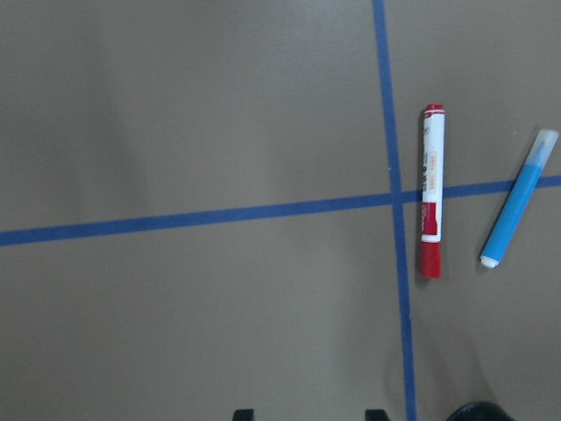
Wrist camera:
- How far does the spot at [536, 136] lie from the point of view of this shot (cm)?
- 36.5 cm.
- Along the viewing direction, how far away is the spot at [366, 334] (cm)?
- 34.1 cm.
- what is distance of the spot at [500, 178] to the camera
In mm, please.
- 360 mm.
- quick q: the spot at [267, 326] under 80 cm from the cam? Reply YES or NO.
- YES.
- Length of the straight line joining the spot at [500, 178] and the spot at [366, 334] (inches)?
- 7.1 in.
